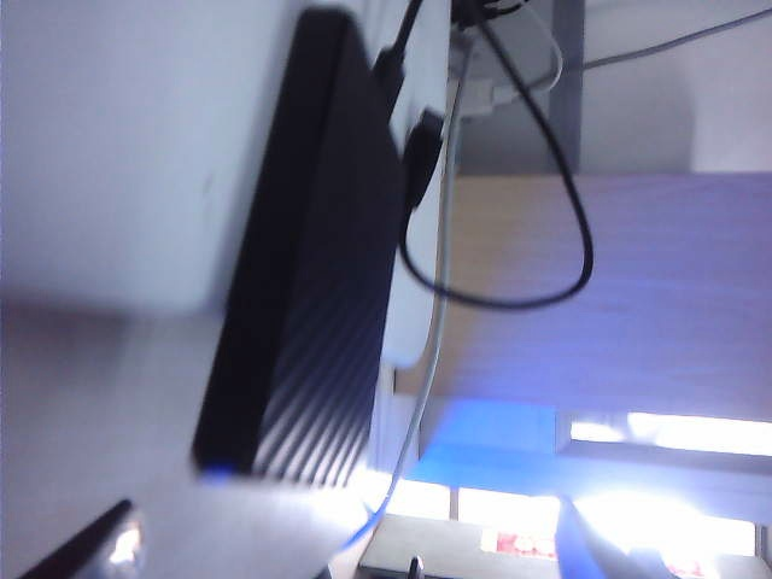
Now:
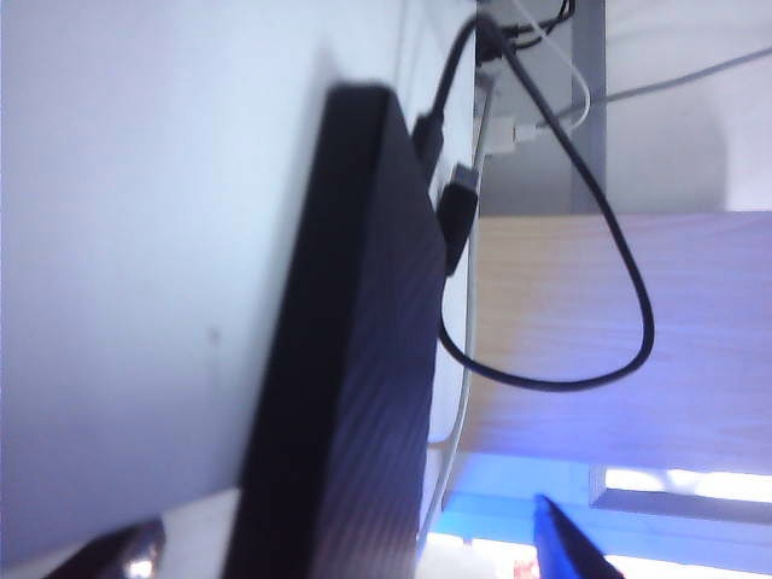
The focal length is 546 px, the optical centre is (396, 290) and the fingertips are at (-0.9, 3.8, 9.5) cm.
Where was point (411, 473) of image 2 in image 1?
[367, 356]
